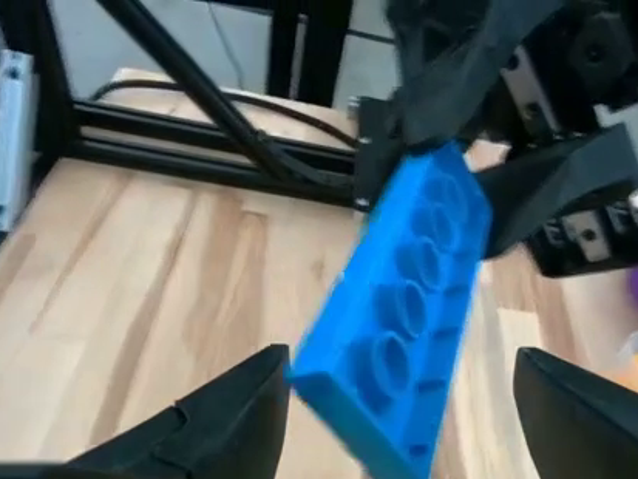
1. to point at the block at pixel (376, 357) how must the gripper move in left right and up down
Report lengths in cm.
0.8 cm left, then 1.4 cm up
